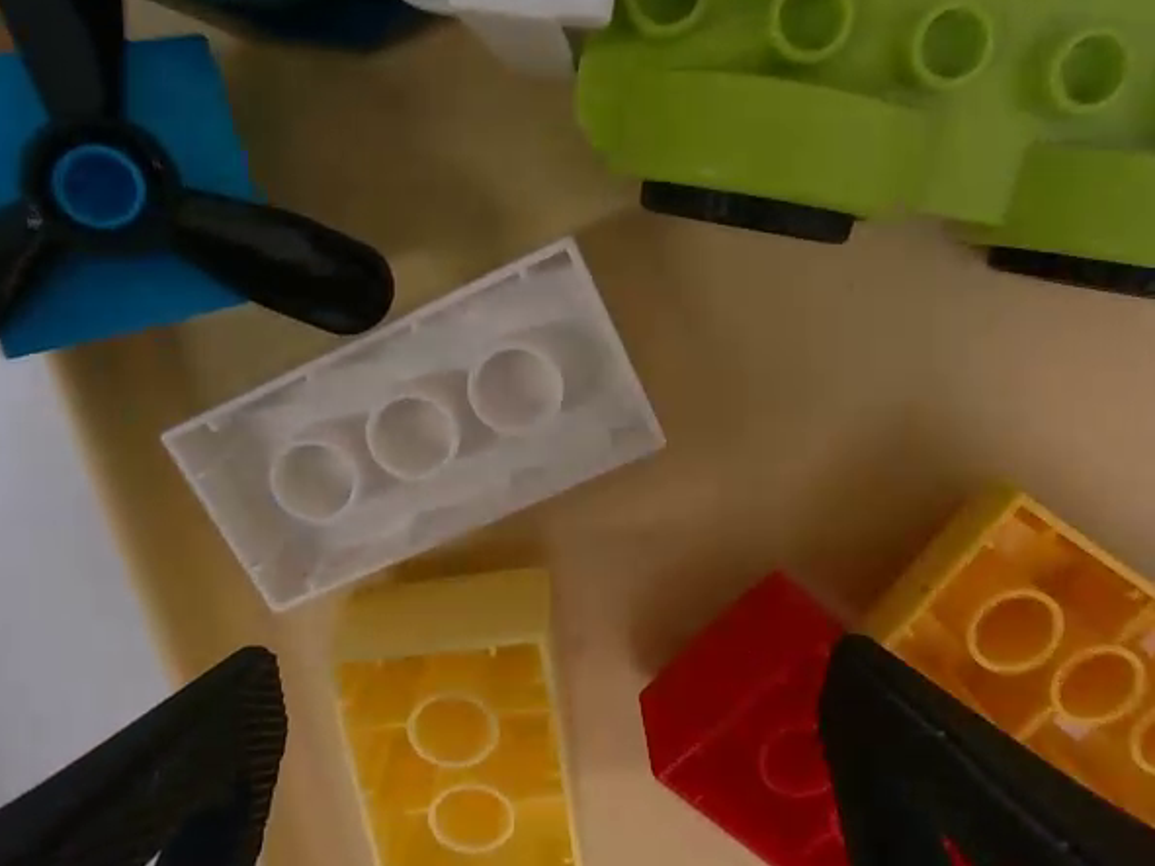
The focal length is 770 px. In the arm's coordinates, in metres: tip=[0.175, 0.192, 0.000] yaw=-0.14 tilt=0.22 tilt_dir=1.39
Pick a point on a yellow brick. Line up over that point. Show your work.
Yellow brick: pixel (460, 745)
Where the gripper would land: (548, 599)
Gap right in the image ≈ -0.014 m
Gap up in the image ≈ -0.022 m
Image right, in the arm's axes = (cos(yaw), sin(yaw)) = (cos(-0.14), sin(-0.14)) = (0.990, -0.140)
Image up, in the arm's axes = (-sin(yaw), cos(yaw)) = (0.140, 0.990)
Move = gap right * image right + gap up * image up = -0.014 * (0.990, -0.140) + (-0.022) * (0.140, 0.990) = (-0.017, -0.020) m
Target = tip + move = (0.175, 0.192) + (-0.017, -0.020) = (0.158, 0.172) m
Length of the move = sqrt((-0.017)^2 + (-0.020)^2) = 0.026 m
Already lined up (within 0.02 m)? 0.026 >= 0.02, so no
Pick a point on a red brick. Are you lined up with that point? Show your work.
Red brick: pixel (755, 704)
Where the gripper would land: (548, 599)
Gap right in the image ≈ 0.031 m
Gap up in the image ≈ -0.014 m
Image right, in the arm's axes = (cos(yaw), sin(yaw)) = (cos(-0.14), sin(-0.14)) = (0.990, -0.140)
Image up, in the arm's axes = (-sin(yaw), cos(yaw)) = (0.140, 0.990)
Move = gap right * image right + gap up * image up = 0.031 * (0.990, -0.140) + (-0.014) * (0.140, 0.990) = (0.029, -0.018) m
Target = tip + move = (0.175, 0.192) + (0.029, -0.018) = (0.204, 0.174) m
Length of the move = sqrt(0.029^2 + (-0.018)^2) = 0.034 m
Lined up (within 0.02 m)? 0.034 >= 0.02, so no
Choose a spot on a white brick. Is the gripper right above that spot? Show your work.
White brick: pixel (415, 421)
Where the gripper would land: (548, 599)
Gap right in the image ≈ -0.020 m
Gap up in the image ≈ 0.026 m
Image right, in the arm's axes = (cos(yaw), sin(yaw)) = (cos(-0.14), sin(-0.14)) = (0.990, -0.140)
Image up, in the arm's axes = (-sin(yaw), cos(yaw)) = (0.140, 0.990)
Move = gap right * image right + gap up * image up = -0.020 * (0.990, -0.140) + 0.026 * (0.140, 0.990) = (-0.016, 0.029) m
Target = tip + move = (0.175, 0.192) + (-0.016, 0.029) = (0.159, 0.221) m
Length of the move = sqrt((-0.016)^2 + 0.029^2) = 0.033 m
Lined up (within 0.02 m)? 0.033 >= 0.02, so no
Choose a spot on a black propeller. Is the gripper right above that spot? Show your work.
Black propeller: pixel (100, 186)
Where the gripper would land: (548, 599)
Gap right in the image ≈ -0.052 m
Gap up in the image ≈ 0.060 m
Image right, in the arm's axes = (cos(yaw), sin(yaw)) = (cos(-0.14), sin(-0.14)) = (0.990, -0.140)
Image up, in the arm's axes = (-sin(yaw), cos(yaw)) = (0.140, 0.990)
Move = gap right * image right + gap up * image up = -0.052 * (0.990, -0.140) + 0.060 * (0.140, 0.990) = (-0.043, 0.067) m
Target = tip + move = (0.175, 0.192) + (-0.043, 0.067) = (0.132, 0.259) m
Length of the move = sqrt((-0.043)^2 + 0.067^2) = 0.080 m
Lined up (within 0.02 m)? 0.080 >= 0.02, so no
